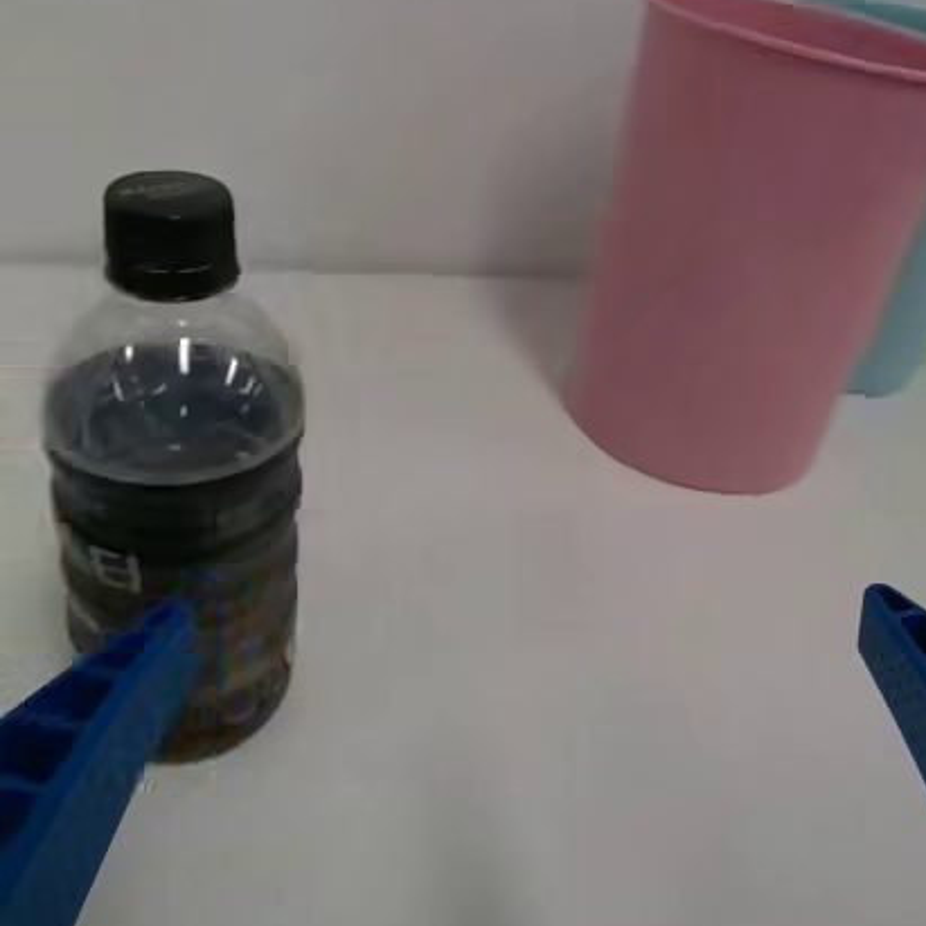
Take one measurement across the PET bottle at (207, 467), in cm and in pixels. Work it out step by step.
Actual span ≈ 6.4 cm
Endpoints: (50, 467), (300, 467)
Span in the image = 300 − 50 = 250 px
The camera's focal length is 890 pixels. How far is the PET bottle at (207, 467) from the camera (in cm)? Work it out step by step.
Depth = focal length × actual span ÷ span in the image = 890 × 6.4 ÷ 250 = 22.8 cm
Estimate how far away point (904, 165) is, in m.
0.38
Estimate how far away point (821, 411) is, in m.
0.46
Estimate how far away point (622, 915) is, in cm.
25.8
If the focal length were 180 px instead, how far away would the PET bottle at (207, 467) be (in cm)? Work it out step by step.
Depth = focal length × actual span ÷ span in the image = 180 × 6.4 ÷ 250 = 4.6 cm
